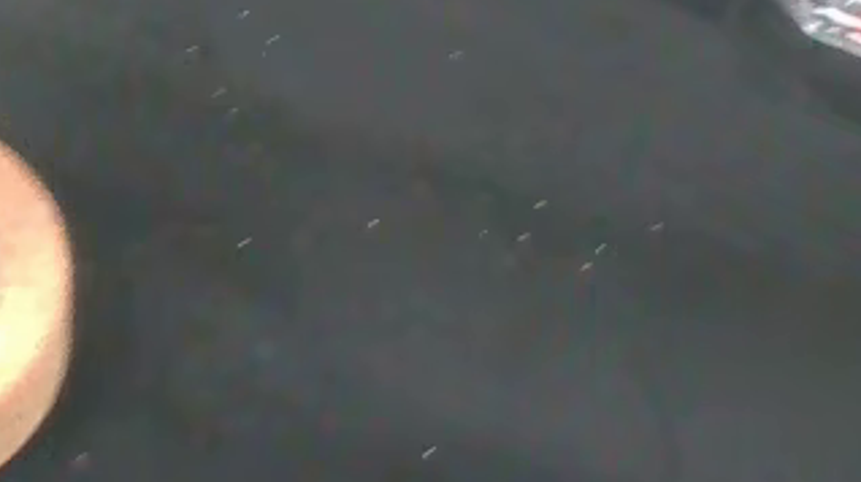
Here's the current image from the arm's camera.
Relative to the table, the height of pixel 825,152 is 0.0 cm.
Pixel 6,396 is 2.9 cm above the table.
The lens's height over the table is 32.3 cm.
